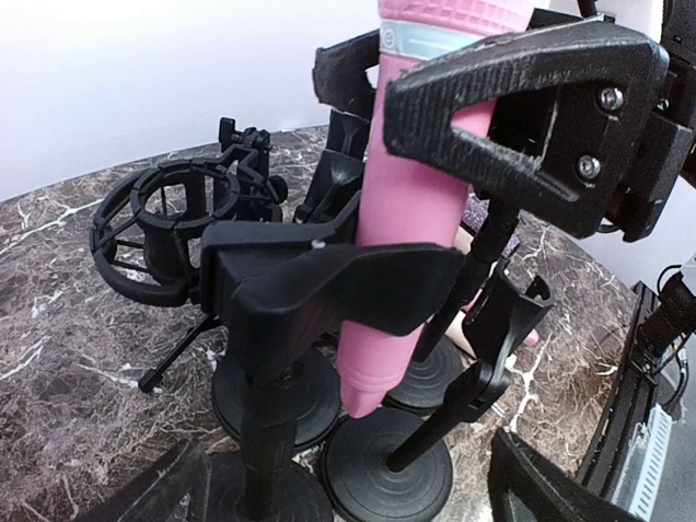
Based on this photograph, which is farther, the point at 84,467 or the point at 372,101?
the point at 84,467

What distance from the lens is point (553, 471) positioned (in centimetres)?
6.6

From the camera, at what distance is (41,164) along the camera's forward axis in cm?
41.5

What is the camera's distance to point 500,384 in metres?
0.170

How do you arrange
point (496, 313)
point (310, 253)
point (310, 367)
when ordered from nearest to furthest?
point (310, 253)
point (496, 313)
point (310, 367)

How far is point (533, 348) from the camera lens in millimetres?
420

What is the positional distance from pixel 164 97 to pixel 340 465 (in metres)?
0.560

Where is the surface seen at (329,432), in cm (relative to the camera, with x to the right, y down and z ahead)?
(-1.4, 14.0, 28.4)

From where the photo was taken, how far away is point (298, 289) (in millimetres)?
90

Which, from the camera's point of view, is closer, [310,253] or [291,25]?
[310,253]

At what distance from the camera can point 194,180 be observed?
18.0 cm

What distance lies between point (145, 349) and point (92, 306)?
3.13 inches

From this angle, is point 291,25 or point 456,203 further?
point 291,25

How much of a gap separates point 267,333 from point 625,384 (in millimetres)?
540

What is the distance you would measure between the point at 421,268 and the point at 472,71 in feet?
0.195

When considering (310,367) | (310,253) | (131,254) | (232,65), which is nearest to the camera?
(310,253)

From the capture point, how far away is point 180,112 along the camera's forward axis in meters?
0.543

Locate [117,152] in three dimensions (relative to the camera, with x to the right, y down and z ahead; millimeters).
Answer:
(-366, -173, 504)

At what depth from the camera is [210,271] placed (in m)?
0.099

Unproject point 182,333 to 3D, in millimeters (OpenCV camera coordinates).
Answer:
(-155, 68, 325)

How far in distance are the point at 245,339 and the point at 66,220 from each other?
1.479 ft

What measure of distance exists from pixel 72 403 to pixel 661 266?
0.969 metres

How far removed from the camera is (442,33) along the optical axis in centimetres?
7.3
